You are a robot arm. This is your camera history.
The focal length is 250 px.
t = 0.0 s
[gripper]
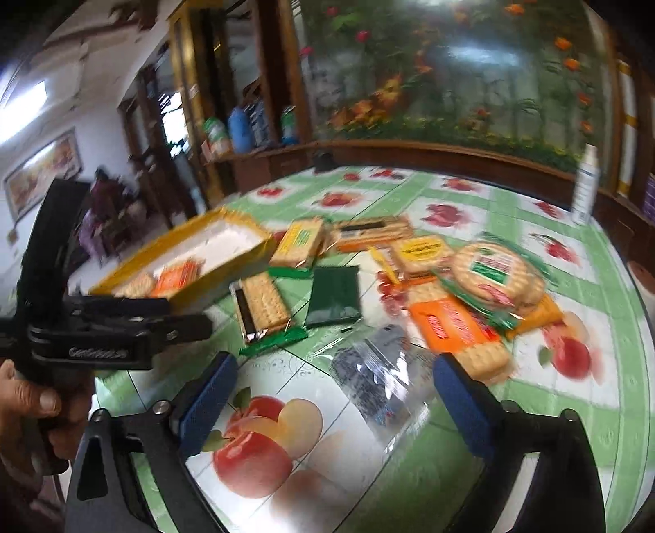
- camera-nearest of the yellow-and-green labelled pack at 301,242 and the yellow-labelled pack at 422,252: The yellow-labelled pack.
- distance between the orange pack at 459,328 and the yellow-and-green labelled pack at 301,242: 0.202 m.
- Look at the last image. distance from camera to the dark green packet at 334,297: 0.241 m.
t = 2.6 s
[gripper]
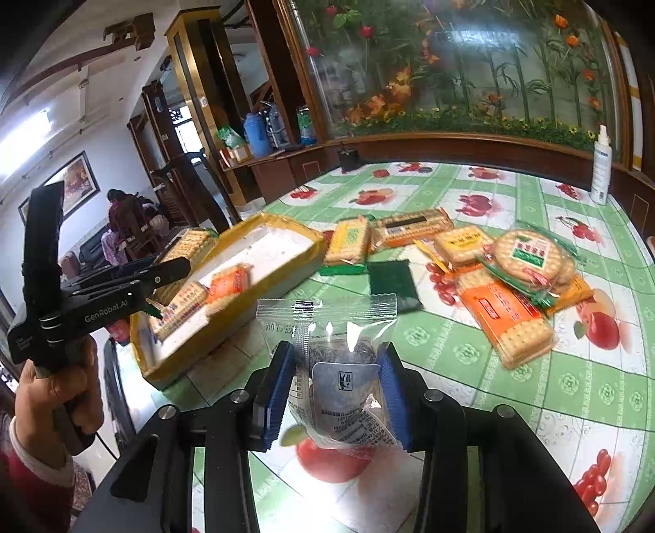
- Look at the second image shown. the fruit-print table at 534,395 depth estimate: 0.132 m.
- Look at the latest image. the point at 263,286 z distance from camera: 0.276 m.
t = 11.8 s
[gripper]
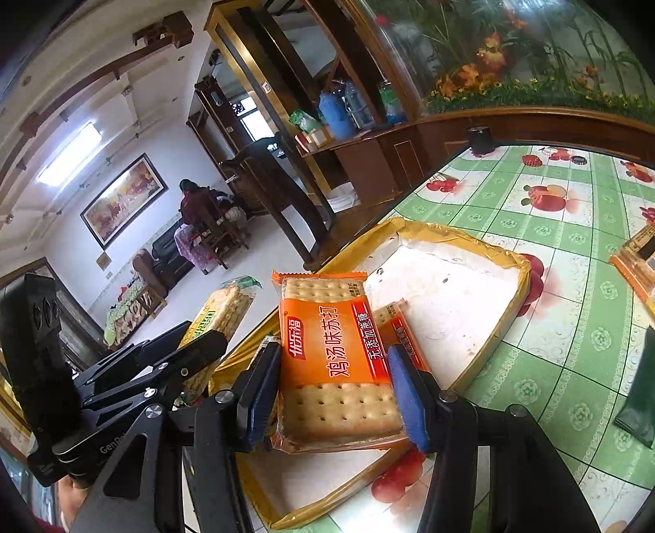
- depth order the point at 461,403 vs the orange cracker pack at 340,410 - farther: The orange cracker pack at 340,410.
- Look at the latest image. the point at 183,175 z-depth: 3.887 m.
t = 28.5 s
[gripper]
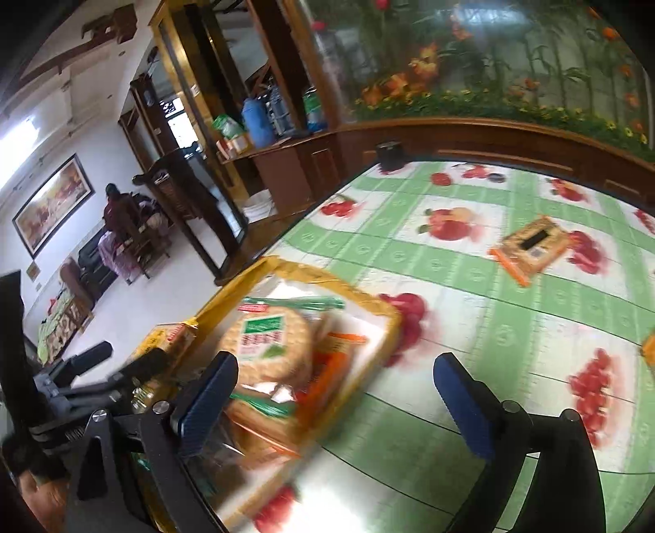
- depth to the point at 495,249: 0.251 m.
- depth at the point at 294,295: 0.291 m.
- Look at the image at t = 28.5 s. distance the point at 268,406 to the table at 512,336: 0.204 m.
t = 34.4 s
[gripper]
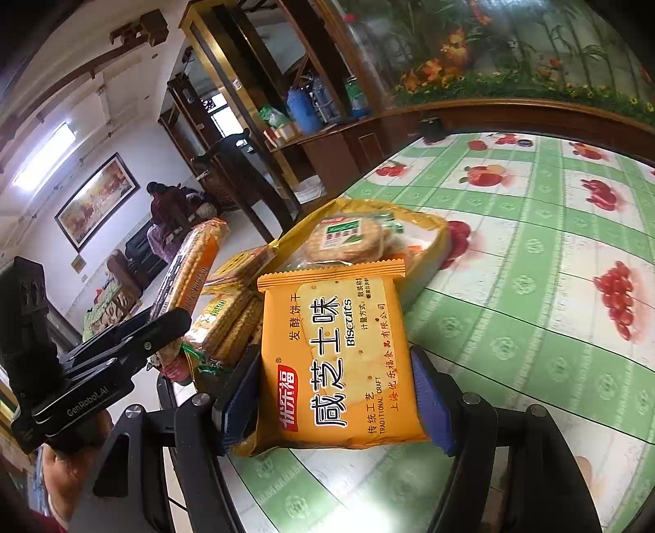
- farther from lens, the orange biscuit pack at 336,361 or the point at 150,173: The point at 150,173.
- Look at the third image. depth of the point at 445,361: 0.182 m.
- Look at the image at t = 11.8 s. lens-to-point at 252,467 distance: 0.166 m.
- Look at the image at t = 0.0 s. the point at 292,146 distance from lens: 1.398 m.
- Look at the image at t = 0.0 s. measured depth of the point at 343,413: 0.156 m.
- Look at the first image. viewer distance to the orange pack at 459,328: 0.176 m.
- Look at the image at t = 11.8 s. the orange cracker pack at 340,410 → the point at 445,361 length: 0.125 m.
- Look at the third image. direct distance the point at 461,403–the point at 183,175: 5.240 m.
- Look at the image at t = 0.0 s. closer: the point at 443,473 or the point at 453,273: The point at 443,473.
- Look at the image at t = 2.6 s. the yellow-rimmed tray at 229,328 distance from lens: 0.264 m.
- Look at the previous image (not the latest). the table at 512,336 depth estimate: 0.178 m.
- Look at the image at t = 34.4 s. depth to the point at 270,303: 0.120 m.
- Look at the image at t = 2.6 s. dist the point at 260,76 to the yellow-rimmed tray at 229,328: 5.223 m.
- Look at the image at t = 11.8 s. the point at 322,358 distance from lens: 0.111 m.
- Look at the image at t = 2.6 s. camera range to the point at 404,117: 1.088 m.
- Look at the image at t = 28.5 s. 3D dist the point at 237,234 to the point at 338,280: 1.013 m.
